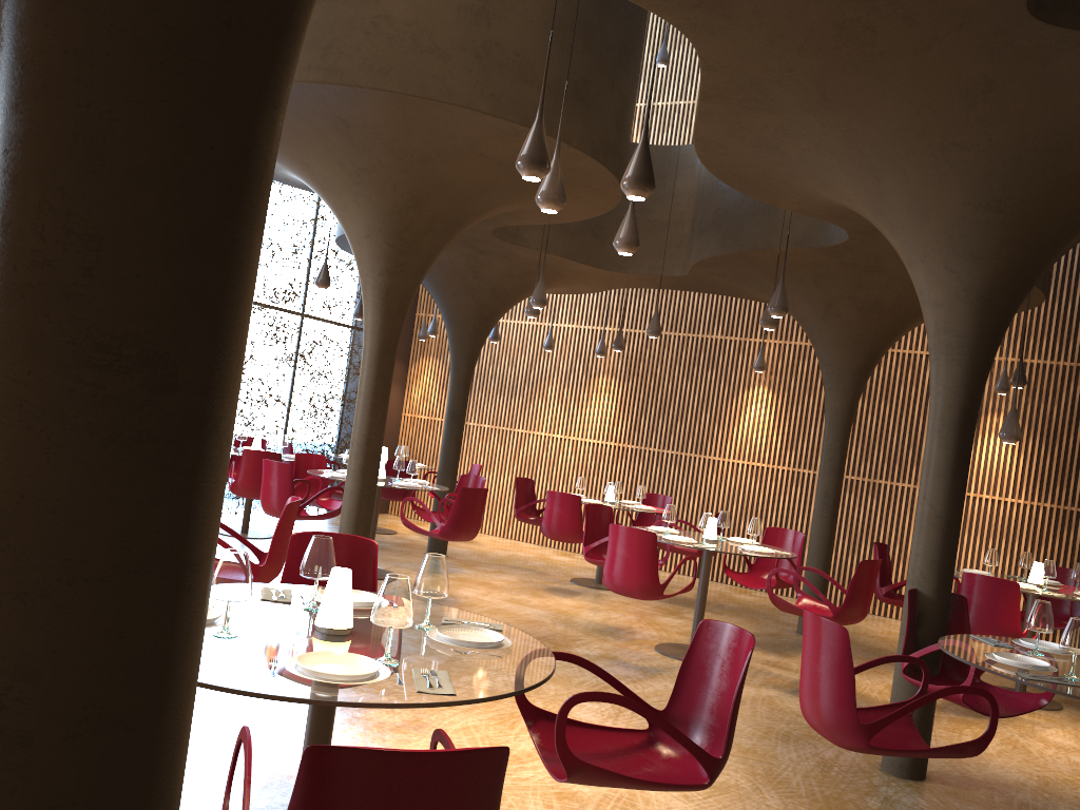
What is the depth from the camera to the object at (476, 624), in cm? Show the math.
Edge pixels: (441, 620), (503, 628)
True size across the line of sight ≈ 26.1 cm
Size in the image = √((503 − 441)² + (628 − 620)²) = 63 px
Focal length ≈ 930 px
Depth = focal length × true size ÷ size in the image = 930 × 26.1 ÷ 63 = 385.3 cm
